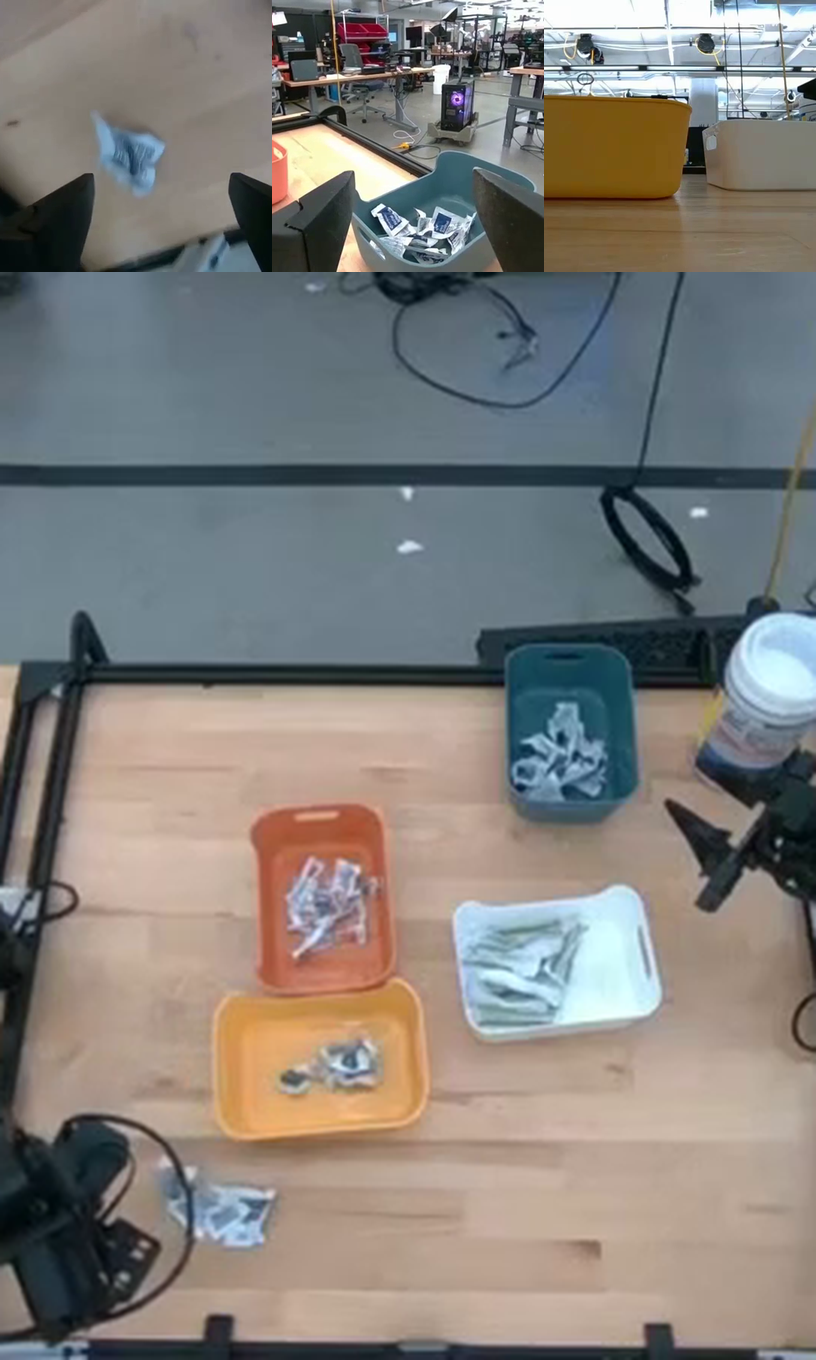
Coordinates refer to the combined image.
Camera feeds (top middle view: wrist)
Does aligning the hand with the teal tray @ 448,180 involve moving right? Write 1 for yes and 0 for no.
1

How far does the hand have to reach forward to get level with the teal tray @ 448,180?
0.239 metres ahead.

